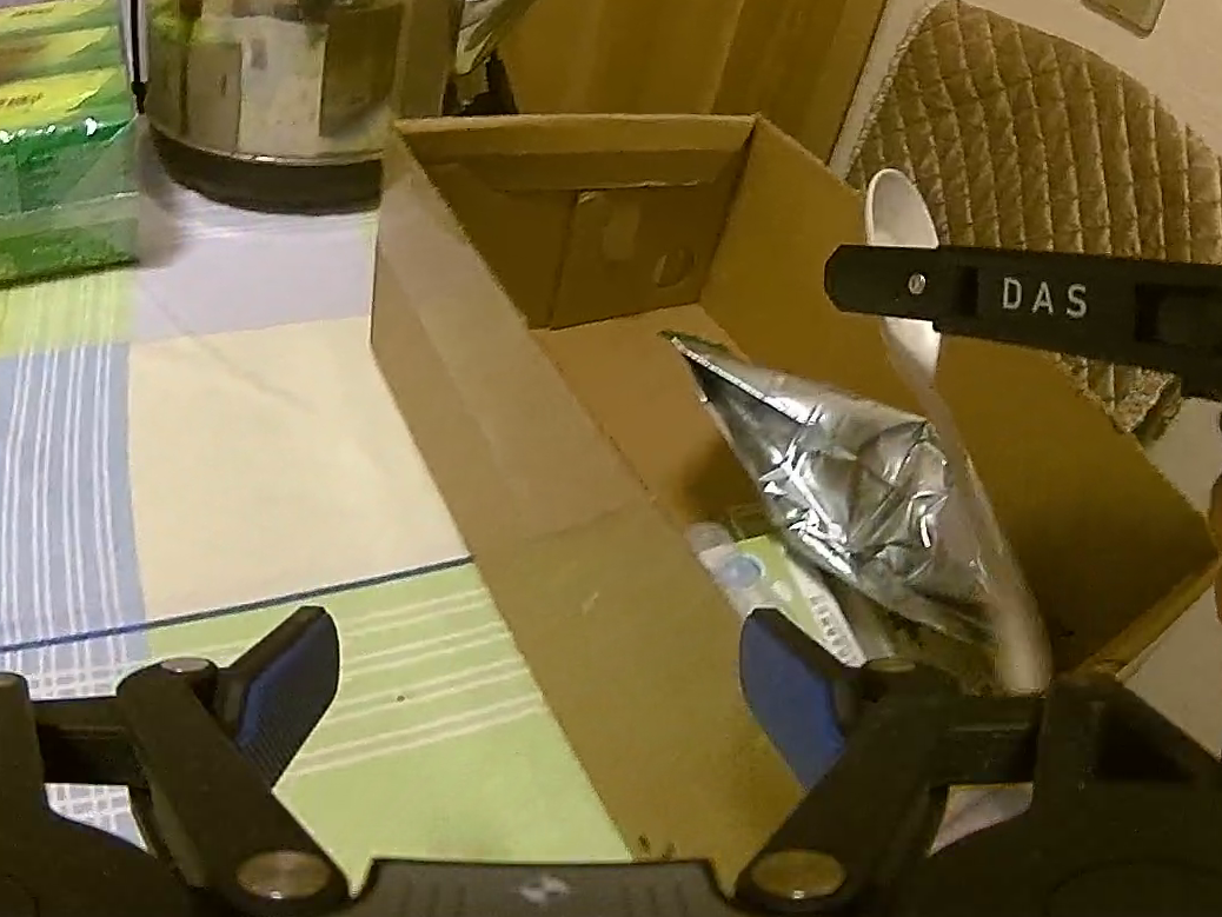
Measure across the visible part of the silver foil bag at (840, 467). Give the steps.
True span ≈ 6.1 cm
Endpoints: (792, 545), (880, 403)
Apparent span = √((880 - 792)² + (545 - 403)²) = 167 px
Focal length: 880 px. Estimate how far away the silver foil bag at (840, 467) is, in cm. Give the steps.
Depth = focal length × true span / apparent span = 880 × 6.1 / 167 = 32.1 cm
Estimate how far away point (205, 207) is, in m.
0.517
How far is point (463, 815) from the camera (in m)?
0.275
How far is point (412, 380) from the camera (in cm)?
38.9
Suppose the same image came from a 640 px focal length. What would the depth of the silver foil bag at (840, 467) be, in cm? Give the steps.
Depth = focal length × true span / apparent span = 640 × 6.1 / 167 = 23.4 cm
